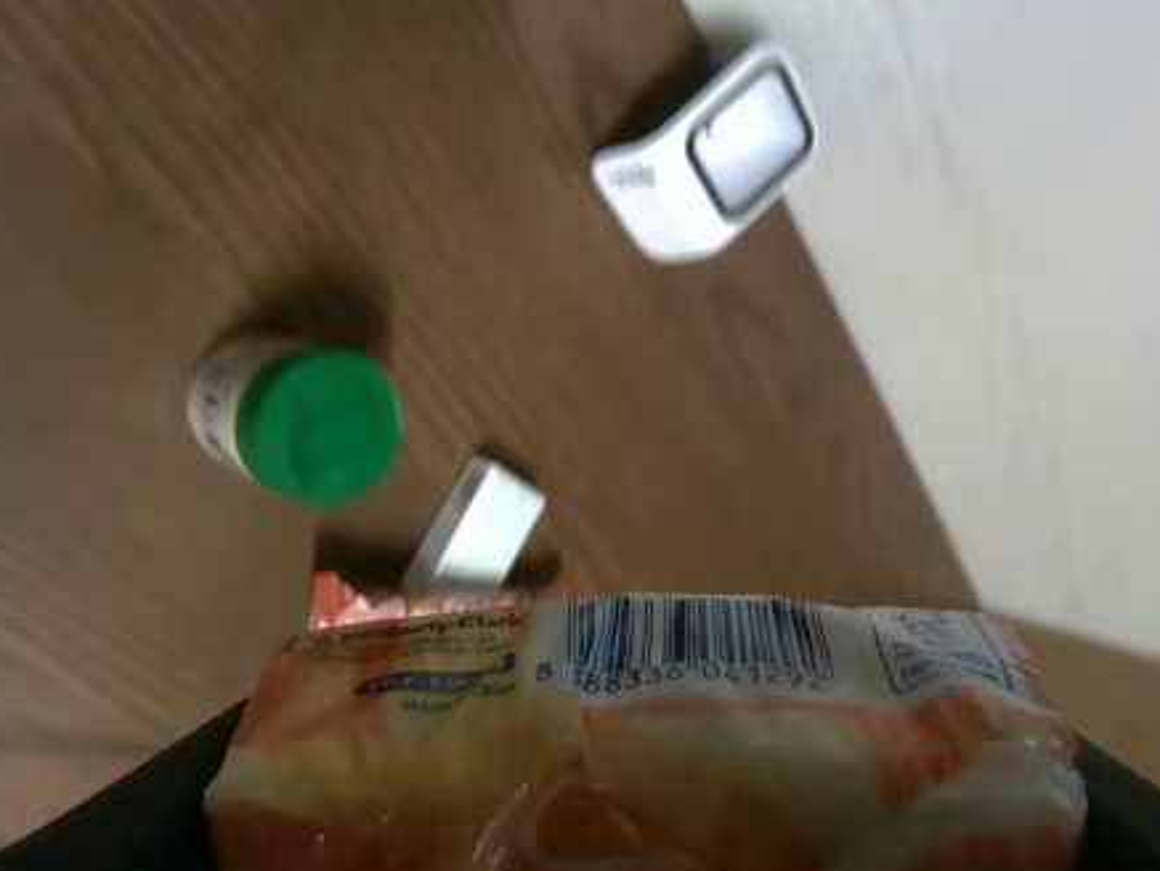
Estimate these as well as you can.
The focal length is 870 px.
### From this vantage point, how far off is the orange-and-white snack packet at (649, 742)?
6.9 cm.

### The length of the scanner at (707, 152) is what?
13.9 cm.

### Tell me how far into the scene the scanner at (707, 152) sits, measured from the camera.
52.2 cm.

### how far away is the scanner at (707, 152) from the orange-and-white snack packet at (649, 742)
49.1 cm.

